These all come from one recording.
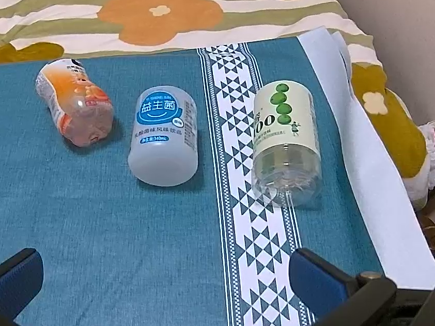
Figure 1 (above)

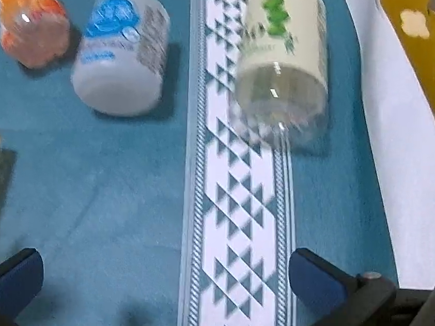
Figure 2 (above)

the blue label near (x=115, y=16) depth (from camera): 24.7 centimeters
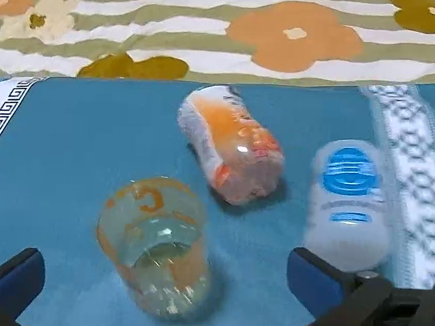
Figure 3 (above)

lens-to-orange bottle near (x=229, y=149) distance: 26.7 centimeters
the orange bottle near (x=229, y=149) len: 9.8 centimeters
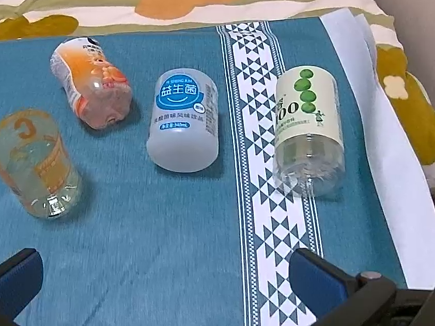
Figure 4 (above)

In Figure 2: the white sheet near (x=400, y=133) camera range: 19.7 centimeters
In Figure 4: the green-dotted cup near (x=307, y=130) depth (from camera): 29.5 centimeters
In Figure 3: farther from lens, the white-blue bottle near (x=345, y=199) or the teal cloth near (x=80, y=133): The teal cloth
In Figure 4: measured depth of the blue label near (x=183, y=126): 30.5 centimeters
